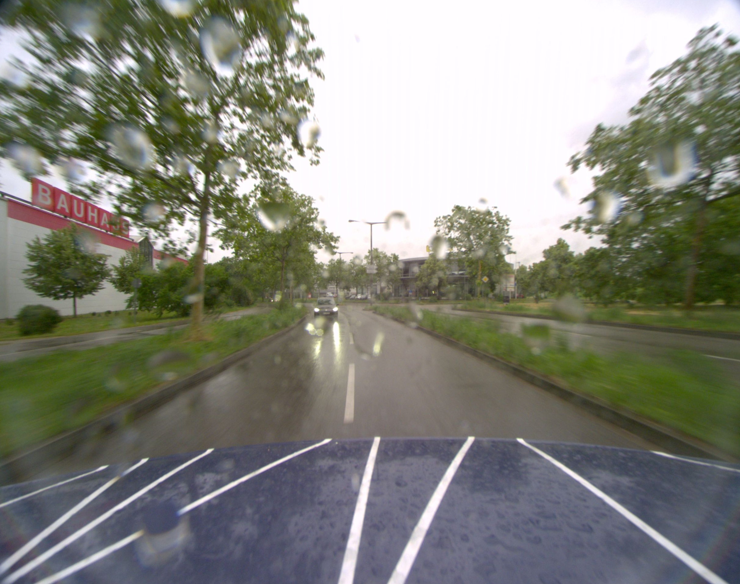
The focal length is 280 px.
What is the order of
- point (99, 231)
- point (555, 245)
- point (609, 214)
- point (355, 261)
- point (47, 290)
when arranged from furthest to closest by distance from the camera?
point (355, 261) → point (555, 245) → point (99, 231) → point (47, 290) → point (609, 214)

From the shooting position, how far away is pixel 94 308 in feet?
98.4

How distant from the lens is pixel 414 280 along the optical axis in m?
68.4

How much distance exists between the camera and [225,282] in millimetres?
24548

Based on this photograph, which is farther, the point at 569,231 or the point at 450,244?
the point at 450,244

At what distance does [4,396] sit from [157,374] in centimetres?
187

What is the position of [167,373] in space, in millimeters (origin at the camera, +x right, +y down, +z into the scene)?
(-4018, 1623, 5617)

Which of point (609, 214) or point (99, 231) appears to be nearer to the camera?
point (609, 214)

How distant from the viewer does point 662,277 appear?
22042mm

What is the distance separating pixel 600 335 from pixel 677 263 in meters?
19.1

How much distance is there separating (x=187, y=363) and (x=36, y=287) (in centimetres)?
2440

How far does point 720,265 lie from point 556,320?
1760cm

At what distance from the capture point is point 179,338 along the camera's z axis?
30.8ft

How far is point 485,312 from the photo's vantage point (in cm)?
2190

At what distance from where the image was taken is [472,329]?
9589 mm

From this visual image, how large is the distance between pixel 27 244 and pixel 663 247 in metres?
50.2

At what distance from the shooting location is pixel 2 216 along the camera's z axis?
20904mm

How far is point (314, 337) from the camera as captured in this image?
11774 millimetres

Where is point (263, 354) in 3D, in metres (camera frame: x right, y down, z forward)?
(-3.27, 1.95, 8.67)

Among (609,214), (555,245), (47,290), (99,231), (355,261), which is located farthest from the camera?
(355,261)

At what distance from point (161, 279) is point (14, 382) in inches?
700

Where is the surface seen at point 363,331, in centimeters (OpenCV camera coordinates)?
(-28, 188, 1329)

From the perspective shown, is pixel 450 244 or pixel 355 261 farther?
pixel 355 261
